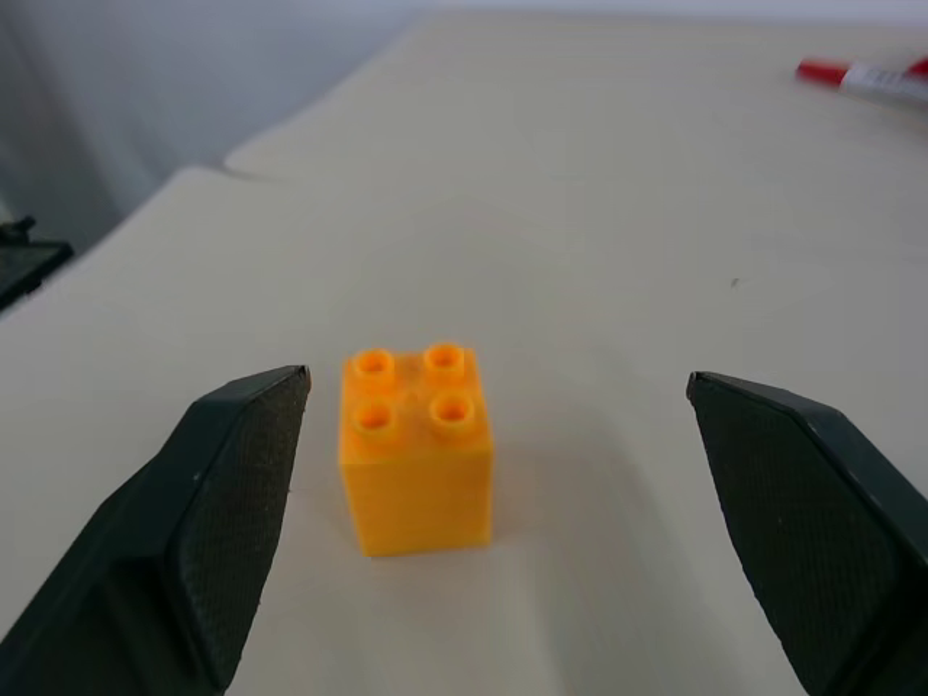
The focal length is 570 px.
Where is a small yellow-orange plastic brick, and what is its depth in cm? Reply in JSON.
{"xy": [416, 450], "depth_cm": 11.2}
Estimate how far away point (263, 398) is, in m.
0.080
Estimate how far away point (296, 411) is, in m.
0.093
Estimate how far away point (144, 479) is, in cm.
6.3
